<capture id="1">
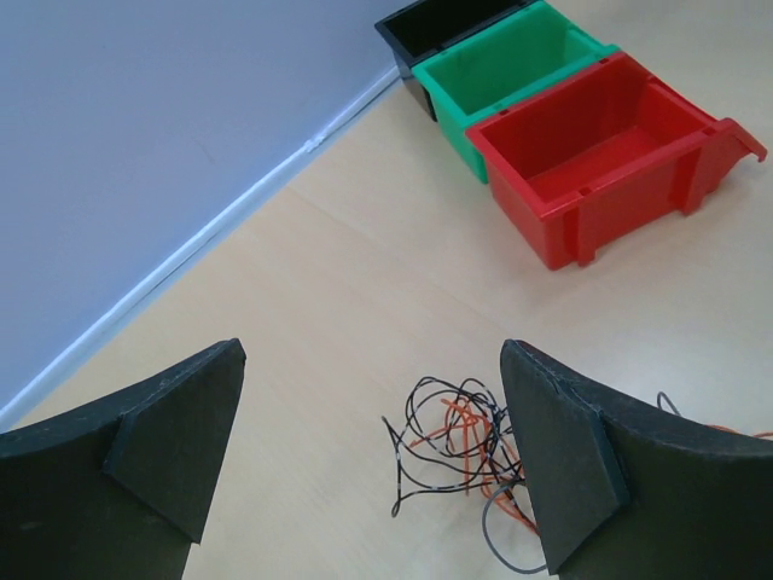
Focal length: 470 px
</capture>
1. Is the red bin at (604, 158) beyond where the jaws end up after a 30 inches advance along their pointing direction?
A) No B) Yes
A) No
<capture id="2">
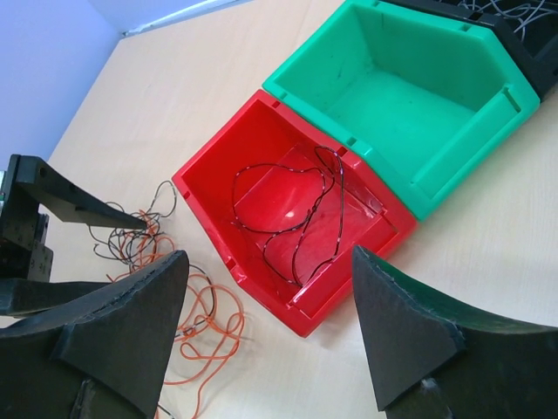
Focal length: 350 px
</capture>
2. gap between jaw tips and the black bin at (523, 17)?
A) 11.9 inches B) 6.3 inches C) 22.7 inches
A) 11.9 inches
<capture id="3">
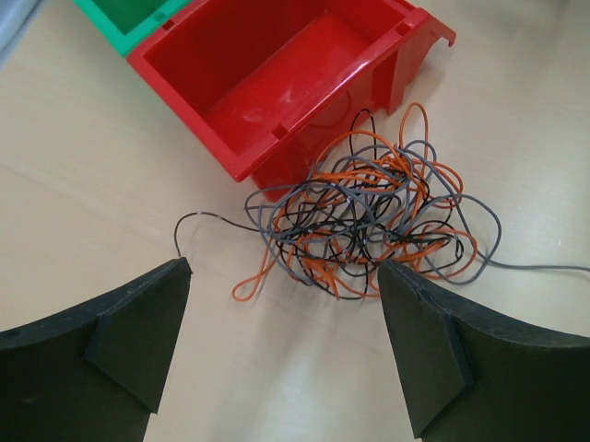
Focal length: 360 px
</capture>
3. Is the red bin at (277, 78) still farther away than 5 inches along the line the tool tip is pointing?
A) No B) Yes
B) Yes
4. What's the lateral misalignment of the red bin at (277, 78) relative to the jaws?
Left 0.4 inches
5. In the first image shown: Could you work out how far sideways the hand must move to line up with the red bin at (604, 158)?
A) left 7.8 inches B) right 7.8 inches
B) right 7.8 inches
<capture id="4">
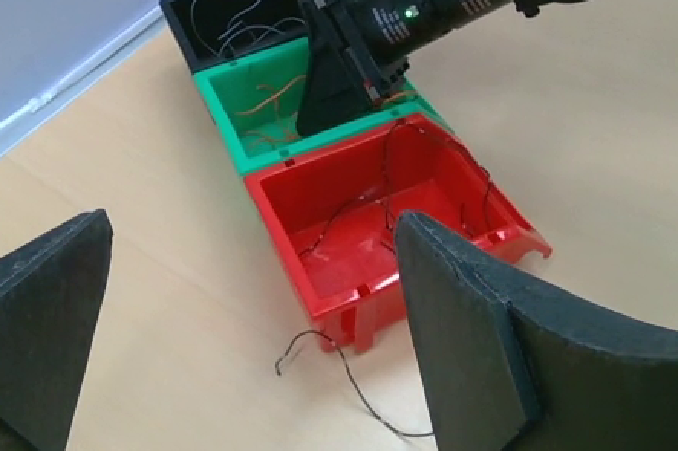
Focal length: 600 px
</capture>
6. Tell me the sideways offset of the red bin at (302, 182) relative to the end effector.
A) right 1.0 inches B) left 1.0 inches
A) right 1.0 inches
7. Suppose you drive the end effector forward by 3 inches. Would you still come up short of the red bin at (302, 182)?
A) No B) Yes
B) Yes
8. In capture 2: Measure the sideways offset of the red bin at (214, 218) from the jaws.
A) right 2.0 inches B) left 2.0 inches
B) left 2.0 inches
